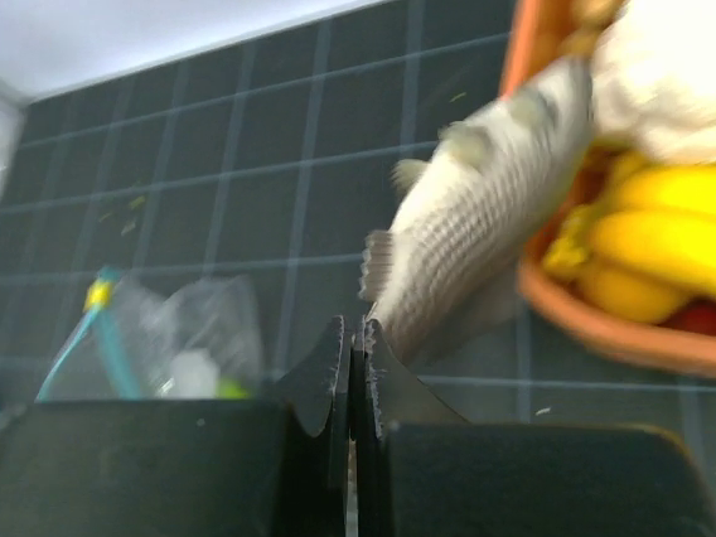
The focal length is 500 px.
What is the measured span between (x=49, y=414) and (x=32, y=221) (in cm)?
77.3

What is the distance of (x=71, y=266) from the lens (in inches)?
24.07

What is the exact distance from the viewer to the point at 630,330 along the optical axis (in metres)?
0.20

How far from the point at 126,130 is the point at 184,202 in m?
0.18

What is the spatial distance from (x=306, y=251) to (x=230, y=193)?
0.13 metres

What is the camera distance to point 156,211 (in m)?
0.58

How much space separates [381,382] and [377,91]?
459 mm

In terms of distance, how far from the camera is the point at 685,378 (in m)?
0.32

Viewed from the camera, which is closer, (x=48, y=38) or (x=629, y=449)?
(x=629, y=449)

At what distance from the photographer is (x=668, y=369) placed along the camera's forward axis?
0.33 metres

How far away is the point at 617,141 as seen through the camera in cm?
25.6

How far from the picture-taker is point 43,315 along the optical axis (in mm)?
604

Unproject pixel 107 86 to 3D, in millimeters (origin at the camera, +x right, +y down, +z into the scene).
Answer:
(-357, -260, 703)

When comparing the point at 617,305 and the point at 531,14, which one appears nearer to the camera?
the point at 531,14

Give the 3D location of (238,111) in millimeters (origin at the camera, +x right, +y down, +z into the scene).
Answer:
(-139, -183, 577)

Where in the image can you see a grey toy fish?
[488, 197]

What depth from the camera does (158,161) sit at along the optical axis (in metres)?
0.61

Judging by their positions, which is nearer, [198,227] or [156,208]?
[198,227]
